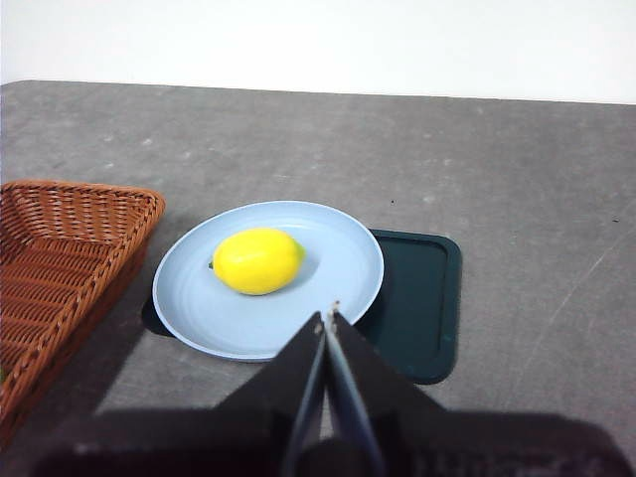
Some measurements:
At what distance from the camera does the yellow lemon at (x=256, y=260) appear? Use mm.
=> Around 363 mm.
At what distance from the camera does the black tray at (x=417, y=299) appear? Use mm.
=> Around 389 mm.
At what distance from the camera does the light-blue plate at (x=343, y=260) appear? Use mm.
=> Around 419 mm.
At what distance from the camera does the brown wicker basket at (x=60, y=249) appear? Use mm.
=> Around 462 mm.
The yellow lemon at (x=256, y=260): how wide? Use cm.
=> 6 cm wide.
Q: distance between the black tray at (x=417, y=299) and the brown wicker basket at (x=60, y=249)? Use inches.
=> About 14 in.
